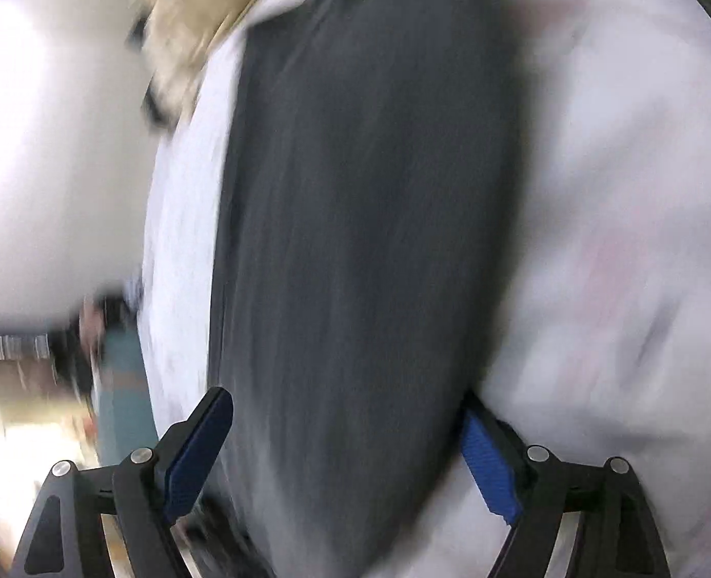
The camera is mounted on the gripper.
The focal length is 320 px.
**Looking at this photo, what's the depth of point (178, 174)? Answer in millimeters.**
Approximately 645 millimeters.

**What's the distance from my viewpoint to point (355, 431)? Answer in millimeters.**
Approximately 131 millimeters.

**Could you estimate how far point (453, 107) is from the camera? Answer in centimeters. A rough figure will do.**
Approximately 10 centimeters.

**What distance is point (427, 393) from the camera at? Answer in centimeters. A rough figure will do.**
Approximately 11 centimeters.

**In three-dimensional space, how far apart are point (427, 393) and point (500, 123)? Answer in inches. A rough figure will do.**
Approximately 4 inches.

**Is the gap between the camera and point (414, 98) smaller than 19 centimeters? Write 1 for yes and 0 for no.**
1

